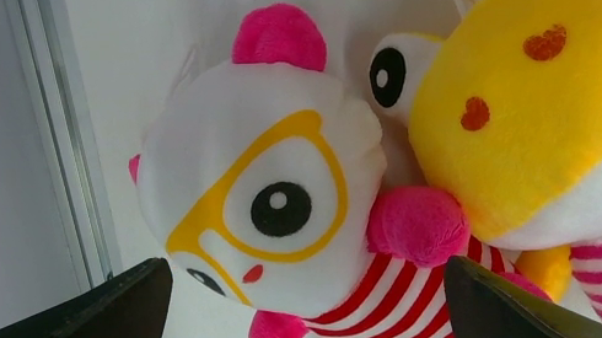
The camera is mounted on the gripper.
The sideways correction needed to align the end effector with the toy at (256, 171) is 17 millimetres to the left.
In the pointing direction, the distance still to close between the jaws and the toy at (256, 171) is 37 millimetres.
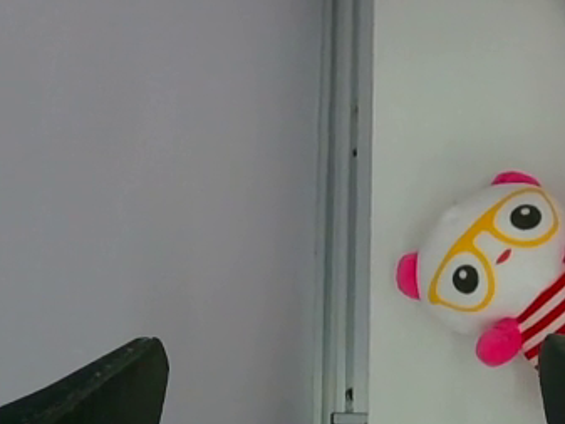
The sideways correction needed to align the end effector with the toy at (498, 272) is 103 millimetres to the right.
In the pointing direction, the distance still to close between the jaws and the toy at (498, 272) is 212 millimetres.
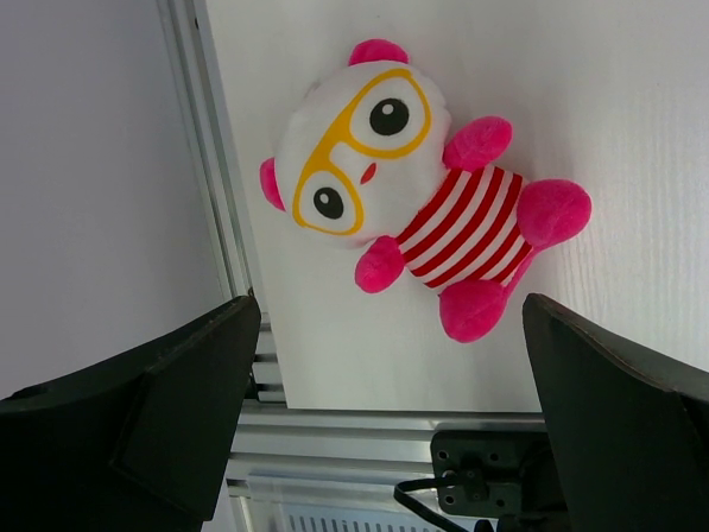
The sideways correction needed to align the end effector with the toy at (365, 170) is 14 millimetres to the left.
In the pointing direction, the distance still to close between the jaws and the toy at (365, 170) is 117 millimetres.
